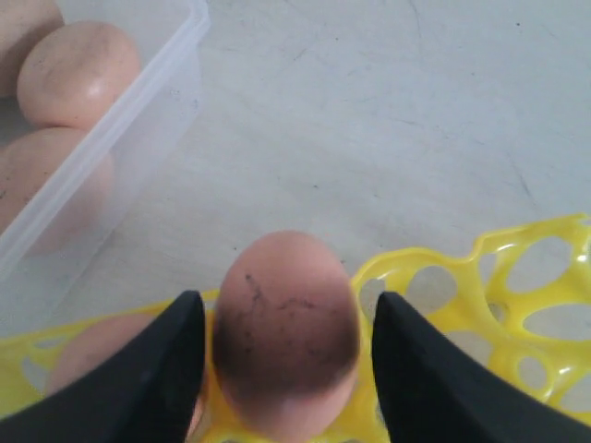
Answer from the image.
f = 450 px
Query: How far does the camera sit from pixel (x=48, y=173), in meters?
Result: About 0.164 m
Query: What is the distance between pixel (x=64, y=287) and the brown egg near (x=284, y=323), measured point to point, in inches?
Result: About 5.0 in
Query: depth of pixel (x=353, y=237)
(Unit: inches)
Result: About 8.3 in
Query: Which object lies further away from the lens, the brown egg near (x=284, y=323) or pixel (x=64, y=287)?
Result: Pixel (x=64, y=287)
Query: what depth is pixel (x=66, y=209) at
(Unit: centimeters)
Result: About 15.7 cm
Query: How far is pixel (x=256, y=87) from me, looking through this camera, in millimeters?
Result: About 243 mm
